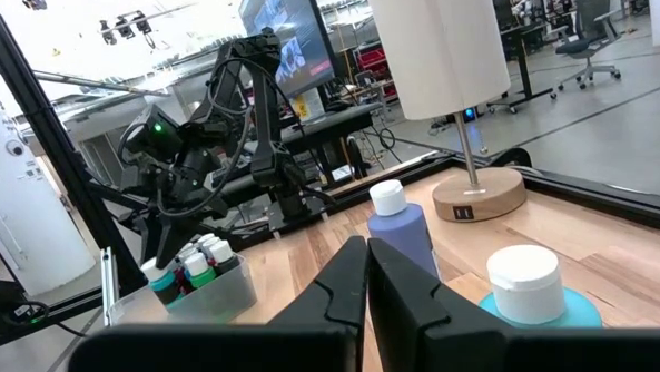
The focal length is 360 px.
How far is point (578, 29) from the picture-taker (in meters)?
4.31

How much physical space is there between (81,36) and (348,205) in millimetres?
4749

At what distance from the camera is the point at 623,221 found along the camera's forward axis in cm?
42.0

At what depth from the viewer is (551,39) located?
5.18m

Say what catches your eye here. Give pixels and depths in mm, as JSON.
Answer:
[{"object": "tall teal bottle", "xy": [530, 291], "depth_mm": 169}]

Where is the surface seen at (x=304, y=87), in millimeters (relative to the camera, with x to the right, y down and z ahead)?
(-88, -340, 1259)

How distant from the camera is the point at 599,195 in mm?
462

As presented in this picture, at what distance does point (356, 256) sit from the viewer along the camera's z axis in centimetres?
8.9

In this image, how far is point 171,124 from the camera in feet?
1.88

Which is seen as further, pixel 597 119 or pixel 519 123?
pixel 519 123

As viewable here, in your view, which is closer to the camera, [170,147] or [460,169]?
[170,147]

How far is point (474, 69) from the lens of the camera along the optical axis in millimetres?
464

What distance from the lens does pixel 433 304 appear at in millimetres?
64

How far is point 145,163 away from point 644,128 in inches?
142.21

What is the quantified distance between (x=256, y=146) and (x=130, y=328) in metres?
0.78

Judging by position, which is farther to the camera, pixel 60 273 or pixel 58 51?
pixel 58 51

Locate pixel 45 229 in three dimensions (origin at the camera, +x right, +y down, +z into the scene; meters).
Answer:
(-2.774, 0.429, 3.515)

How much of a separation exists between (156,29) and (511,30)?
4464 mm
